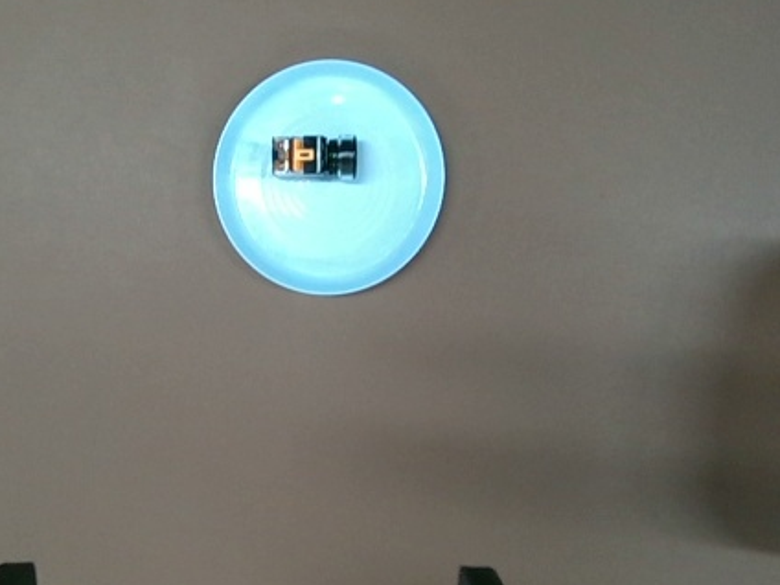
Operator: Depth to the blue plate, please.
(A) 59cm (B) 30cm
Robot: A
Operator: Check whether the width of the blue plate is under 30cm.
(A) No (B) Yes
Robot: B
